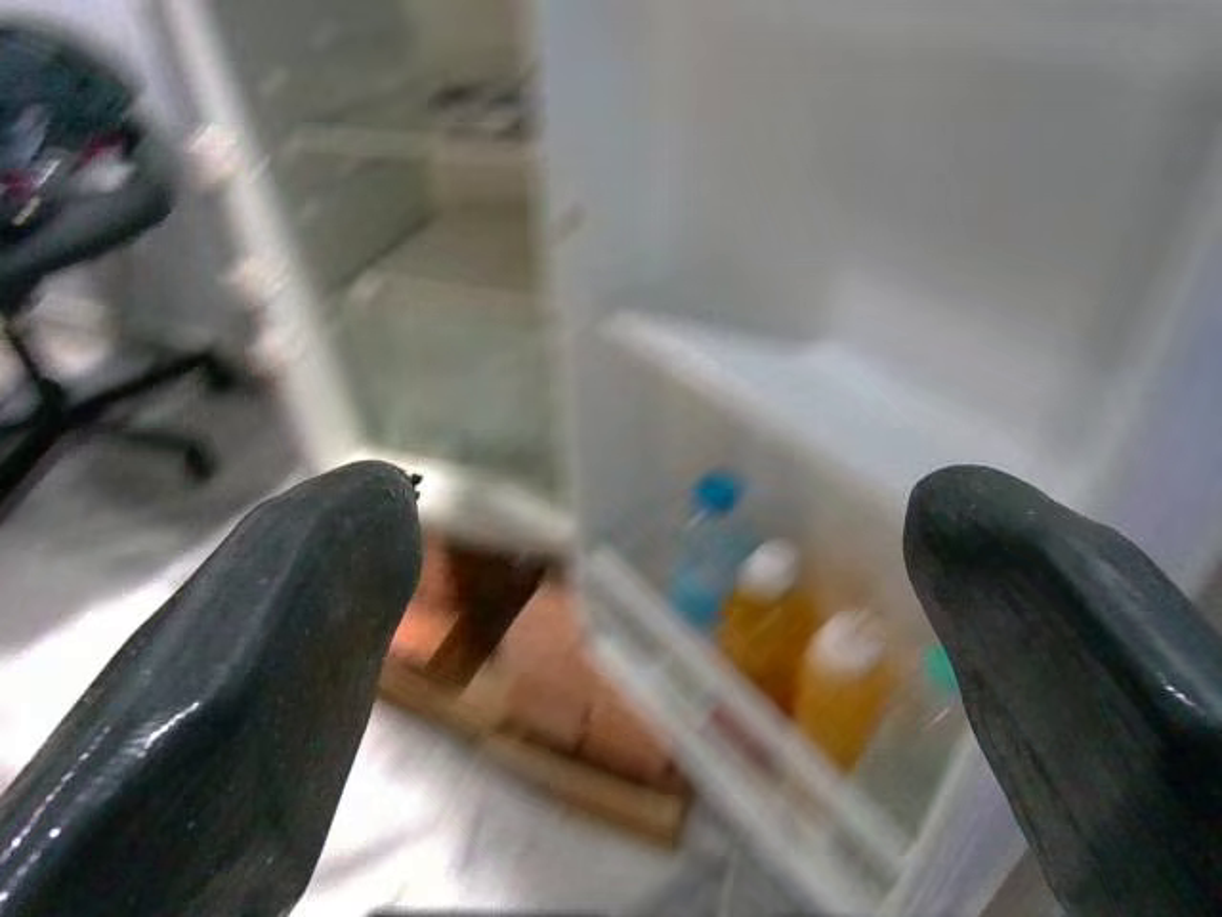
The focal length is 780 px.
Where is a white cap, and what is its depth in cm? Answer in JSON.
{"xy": [770, 572], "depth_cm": 50.8}
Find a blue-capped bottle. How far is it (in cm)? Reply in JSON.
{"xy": [715, 539], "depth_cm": 55.1}
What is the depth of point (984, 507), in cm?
8.4
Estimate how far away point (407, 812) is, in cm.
87.1
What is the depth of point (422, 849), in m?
0.844
